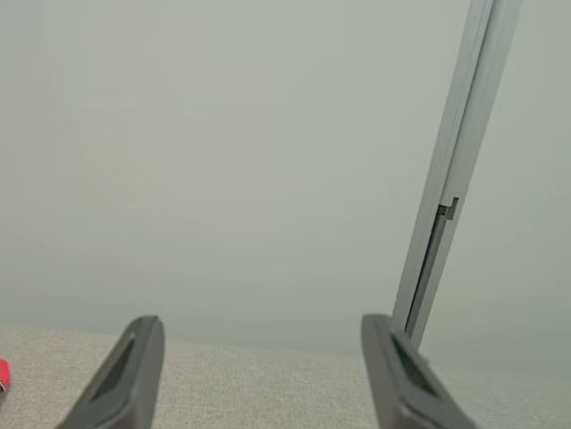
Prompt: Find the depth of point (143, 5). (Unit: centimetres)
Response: 65 centimetres.

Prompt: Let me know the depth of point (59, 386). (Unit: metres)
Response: 0.36 metres.

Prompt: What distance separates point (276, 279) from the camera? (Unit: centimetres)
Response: 75 centimetres.

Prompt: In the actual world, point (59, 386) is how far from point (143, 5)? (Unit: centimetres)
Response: 49 centimetres.

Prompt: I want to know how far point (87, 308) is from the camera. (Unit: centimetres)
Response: 73 centimetres.

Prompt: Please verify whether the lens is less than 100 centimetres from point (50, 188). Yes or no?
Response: Yes.

